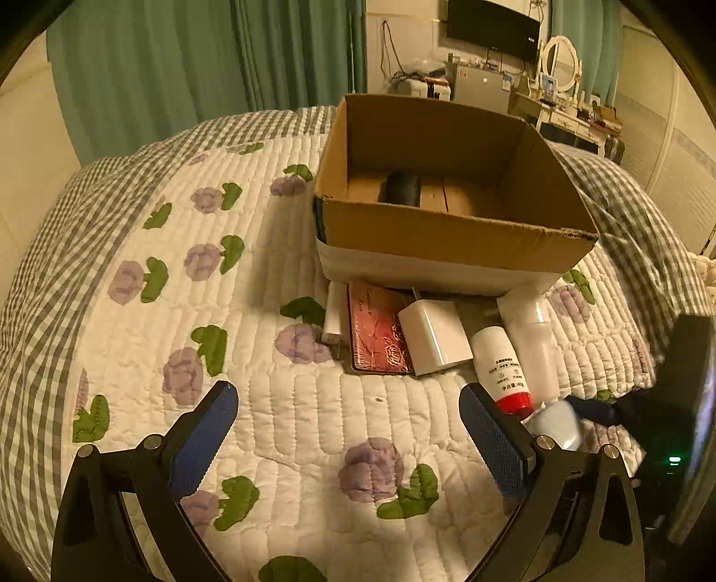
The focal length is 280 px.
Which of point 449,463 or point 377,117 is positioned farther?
point 377,117

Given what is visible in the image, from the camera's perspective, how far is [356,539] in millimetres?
119

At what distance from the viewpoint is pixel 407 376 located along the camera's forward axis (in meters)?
0.193

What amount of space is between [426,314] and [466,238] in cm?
6.1

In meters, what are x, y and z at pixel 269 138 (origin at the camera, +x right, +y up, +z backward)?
(-0.130, 0.279, -0.384)

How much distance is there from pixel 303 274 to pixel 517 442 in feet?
0.714

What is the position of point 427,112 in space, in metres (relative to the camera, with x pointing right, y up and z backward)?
(0.087, 0.212, -0.236)

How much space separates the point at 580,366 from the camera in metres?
0.181

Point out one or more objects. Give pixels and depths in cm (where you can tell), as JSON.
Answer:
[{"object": "open cardboard box", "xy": [448, 233], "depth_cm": 15.8}, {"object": "grey checked cover", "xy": [627, 215]}, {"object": "black cylinder", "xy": [403, 188], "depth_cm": 28.2}]

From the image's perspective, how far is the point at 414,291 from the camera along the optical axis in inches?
8.26

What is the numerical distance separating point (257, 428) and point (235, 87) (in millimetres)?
2166

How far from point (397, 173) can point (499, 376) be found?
24.6 cm

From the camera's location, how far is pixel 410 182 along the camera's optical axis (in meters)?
0.288

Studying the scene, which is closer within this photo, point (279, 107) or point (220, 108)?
point (220, 108)

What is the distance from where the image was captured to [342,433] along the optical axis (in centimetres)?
16.3

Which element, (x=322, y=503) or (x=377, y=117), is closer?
(x=322, y=503)

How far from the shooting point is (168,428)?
0.508 ft

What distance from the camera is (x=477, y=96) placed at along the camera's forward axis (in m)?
1.217
